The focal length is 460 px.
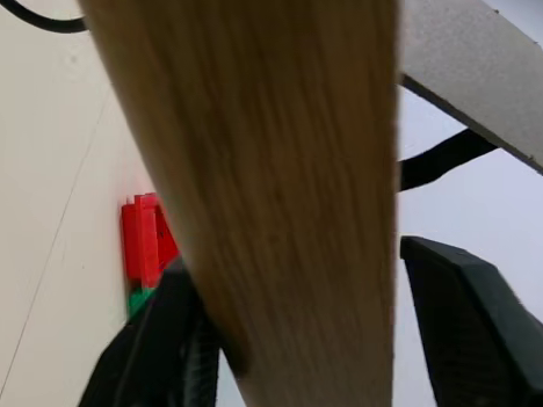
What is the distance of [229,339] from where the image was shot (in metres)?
0.07

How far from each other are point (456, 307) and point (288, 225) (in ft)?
0.11

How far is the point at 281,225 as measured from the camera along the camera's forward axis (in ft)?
0.20

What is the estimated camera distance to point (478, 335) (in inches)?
2.62

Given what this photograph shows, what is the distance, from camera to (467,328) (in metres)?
0.07

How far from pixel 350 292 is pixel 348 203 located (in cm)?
1.5

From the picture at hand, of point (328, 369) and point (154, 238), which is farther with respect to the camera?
point (154, 238)

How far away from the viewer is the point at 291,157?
57mm

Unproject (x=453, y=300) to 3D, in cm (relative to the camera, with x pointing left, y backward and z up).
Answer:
(-3.0, -7.5, -1.6)

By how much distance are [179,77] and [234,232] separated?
0.02 meters

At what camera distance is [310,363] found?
3.03 inches

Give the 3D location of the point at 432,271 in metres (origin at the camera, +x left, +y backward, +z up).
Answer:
(-0.029, -0.083, -0.012)

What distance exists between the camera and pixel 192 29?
0.05m

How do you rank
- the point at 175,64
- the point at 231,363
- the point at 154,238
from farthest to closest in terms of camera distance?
the point at 154,238
the point at 231,363
the point at 175,64

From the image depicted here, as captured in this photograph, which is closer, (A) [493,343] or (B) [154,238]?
(A) [493,343]

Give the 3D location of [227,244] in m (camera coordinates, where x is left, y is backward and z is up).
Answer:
(0.006, -0.062, -0.006)

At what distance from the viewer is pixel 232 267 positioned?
6.4 cm

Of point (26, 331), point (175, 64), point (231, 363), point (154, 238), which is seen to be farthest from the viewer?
point (154, 238)

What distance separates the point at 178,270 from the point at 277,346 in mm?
21

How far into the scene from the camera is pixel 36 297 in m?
0.33

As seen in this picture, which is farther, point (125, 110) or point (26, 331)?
point (26, 331)
